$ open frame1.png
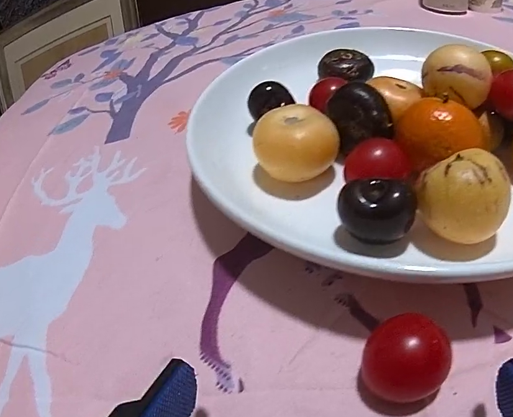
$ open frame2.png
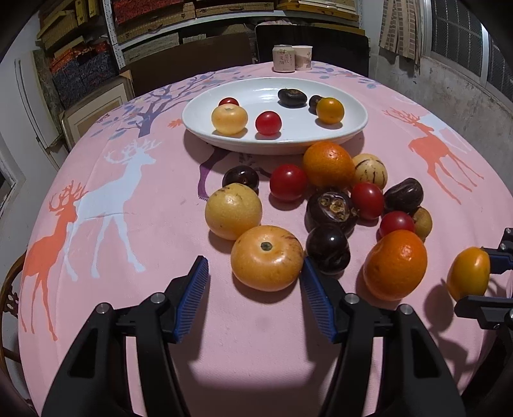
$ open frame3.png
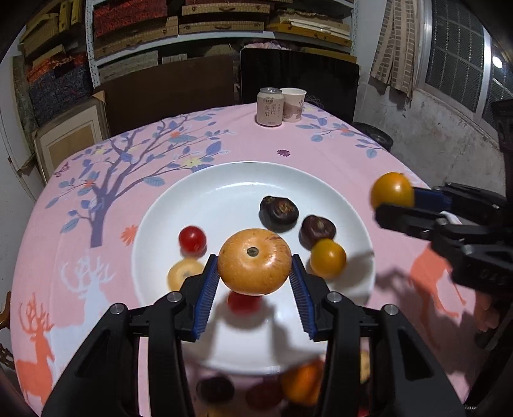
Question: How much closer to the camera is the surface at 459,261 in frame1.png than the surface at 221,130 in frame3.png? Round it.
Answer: 29cm.

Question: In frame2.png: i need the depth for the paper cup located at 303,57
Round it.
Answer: 45cm.

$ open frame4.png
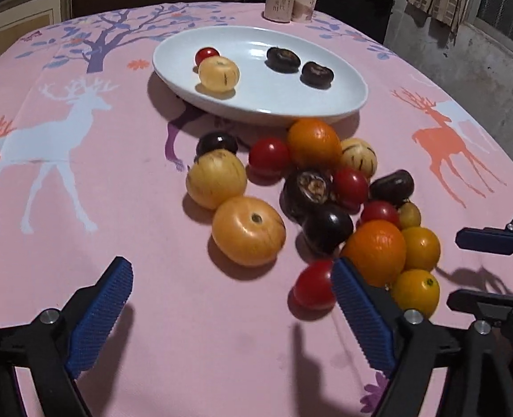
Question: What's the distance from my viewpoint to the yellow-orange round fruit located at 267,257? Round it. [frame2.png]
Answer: 11cm.

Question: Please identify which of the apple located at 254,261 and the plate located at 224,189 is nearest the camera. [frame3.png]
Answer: The apple.

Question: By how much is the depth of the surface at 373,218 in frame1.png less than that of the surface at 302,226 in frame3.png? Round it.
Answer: 8cm.

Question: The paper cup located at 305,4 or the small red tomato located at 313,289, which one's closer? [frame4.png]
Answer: The small red tomato.

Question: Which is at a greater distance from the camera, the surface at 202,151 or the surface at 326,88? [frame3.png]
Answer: The surface at 326,88.

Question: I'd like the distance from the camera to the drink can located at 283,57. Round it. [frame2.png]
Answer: 44cm.

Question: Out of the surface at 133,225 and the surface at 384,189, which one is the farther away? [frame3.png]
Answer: The surface at 133,225.

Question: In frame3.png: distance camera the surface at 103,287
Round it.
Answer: 17cm.

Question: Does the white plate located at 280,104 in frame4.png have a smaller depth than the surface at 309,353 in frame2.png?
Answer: No.

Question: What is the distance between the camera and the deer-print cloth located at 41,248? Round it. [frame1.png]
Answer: 22cm.

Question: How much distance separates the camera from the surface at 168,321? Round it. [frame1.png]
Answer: 16cm.

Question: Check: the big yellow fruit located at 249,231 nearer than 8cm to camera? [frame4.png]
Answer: No.

